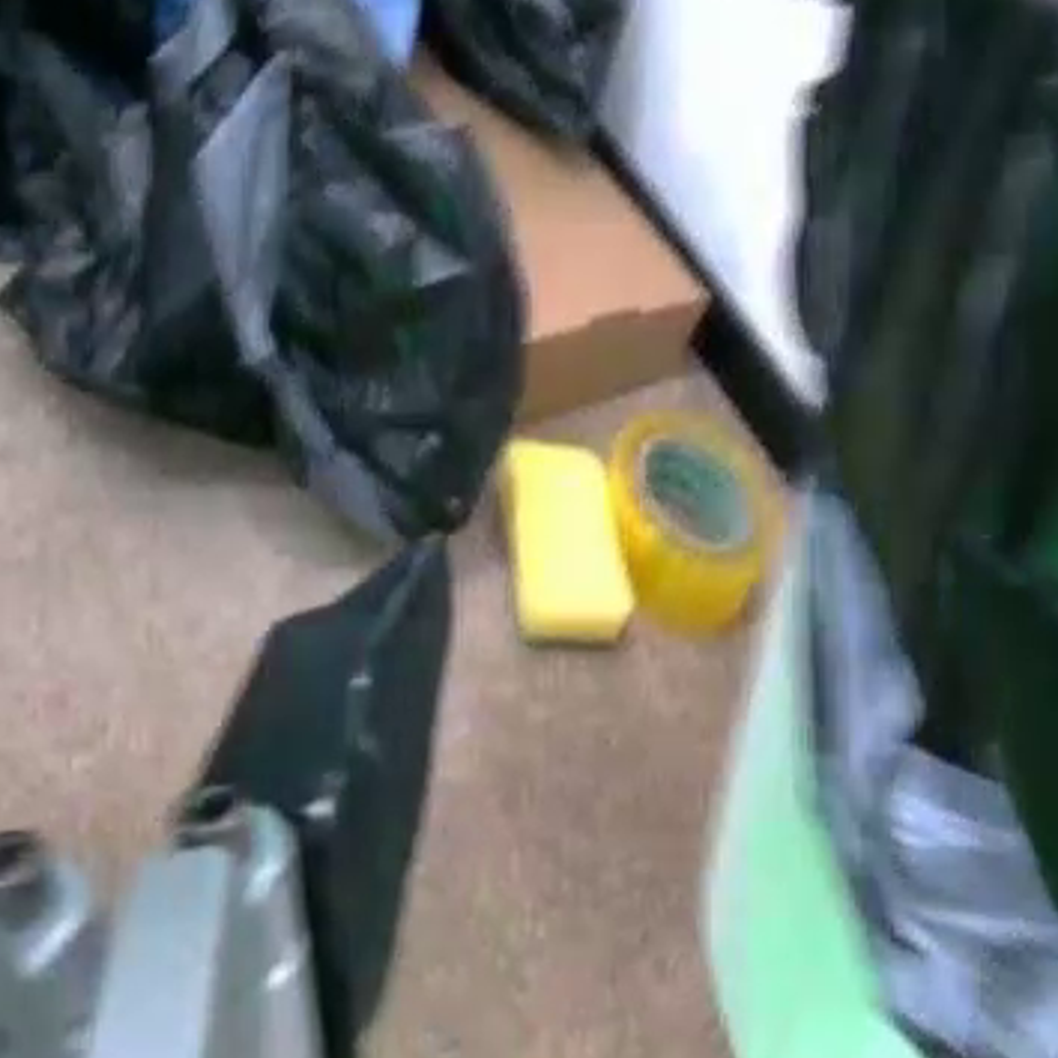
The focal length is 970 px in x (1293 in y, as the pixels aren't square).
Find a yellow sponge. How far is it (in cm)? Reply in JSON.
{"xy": [566, 560], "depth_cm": 60.4}
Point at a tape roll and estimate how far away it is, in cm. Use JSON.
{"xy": [685, 485], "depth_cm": 68.7}
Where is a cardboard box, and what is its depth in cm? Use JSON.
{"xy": [614, 312], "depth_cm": 71.0}
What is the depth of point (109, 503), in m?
0.544
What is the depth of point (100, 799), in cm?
45.2
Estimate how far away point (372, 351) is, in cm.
53.7
